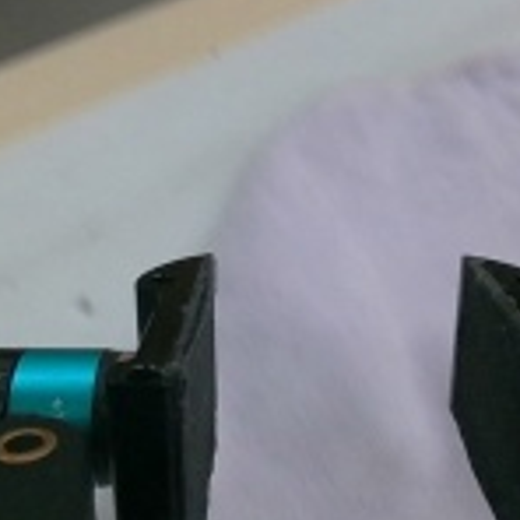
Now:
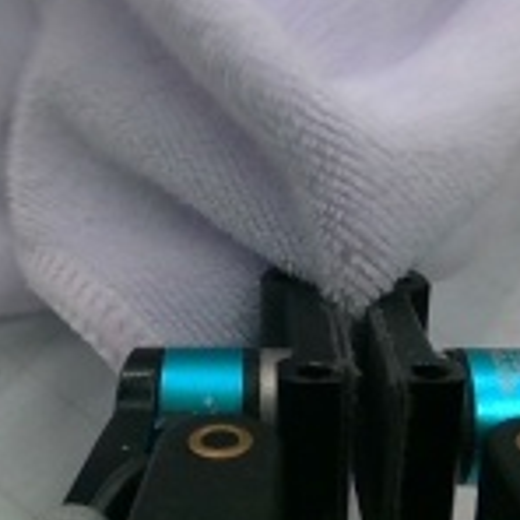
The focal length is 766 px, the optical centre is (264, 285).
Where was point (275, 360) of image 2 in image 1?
on the gripper
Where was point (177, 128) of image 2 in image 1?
out of view
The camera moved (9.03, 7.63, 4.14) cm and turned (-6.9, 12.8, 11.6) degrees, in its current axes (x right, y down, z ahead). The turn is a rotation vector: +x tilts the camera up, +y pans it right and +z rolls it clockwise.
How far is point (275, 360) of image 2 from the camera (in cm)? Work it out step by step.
In image 1: it moves with the camera, so can't triangulate
Estimated depth ≈ 8.7 cm
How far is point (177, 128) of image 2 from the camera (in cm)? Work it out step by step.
In image 1: out of view, so can't triangulate
Estimated depth ≈ 10.1 cm
